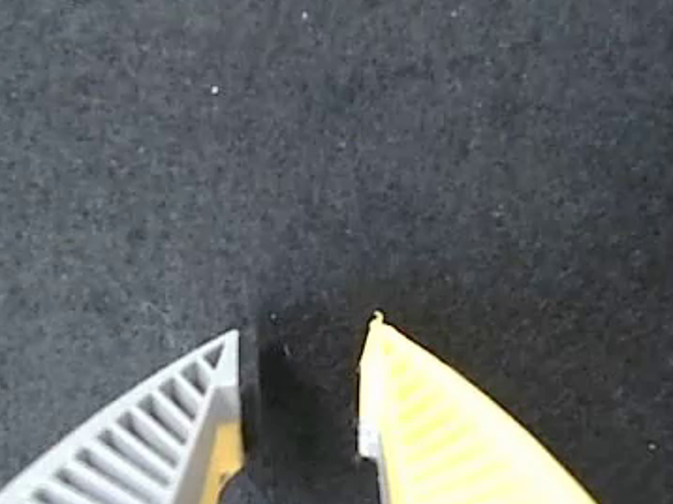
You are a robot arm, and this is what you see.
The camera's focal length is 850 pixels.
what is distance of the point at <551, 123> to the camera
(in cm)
Maybe 11.9 centimeters.
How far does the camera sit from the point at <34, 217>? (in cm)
I'd say 12.4 centimeters.
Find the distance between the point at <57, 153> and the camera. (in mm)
123 millimeters or so.
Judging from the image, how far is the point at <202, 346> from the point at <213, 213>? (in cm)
My estimate is 1.9 centimeters.
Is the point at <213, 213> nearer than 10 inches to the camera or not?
yes
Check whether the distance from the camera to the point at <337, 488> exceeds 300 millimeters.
no
